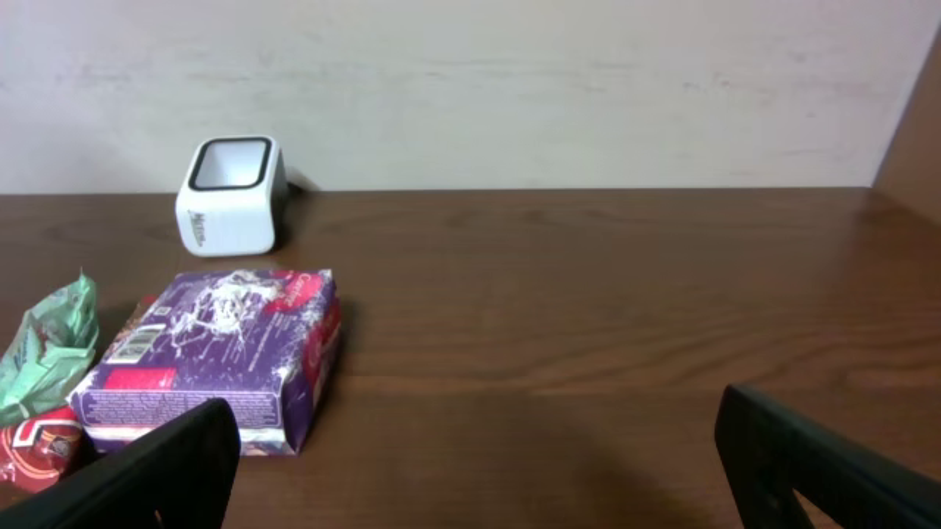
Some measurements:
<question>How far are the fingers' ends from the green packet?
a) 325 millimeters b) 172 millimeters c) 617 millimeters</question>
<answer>a) 325 millimeters</answer>
